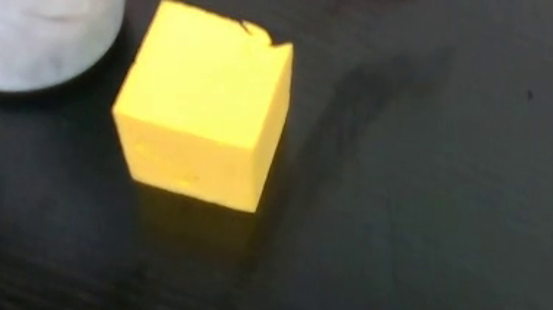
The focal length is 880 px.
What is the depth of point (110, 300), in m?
0.233
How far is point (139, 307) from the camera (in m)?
0.234
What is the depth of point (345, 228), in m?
0.256
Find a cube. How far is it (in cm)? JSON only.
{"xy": [204, 97], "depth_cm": 22.6}
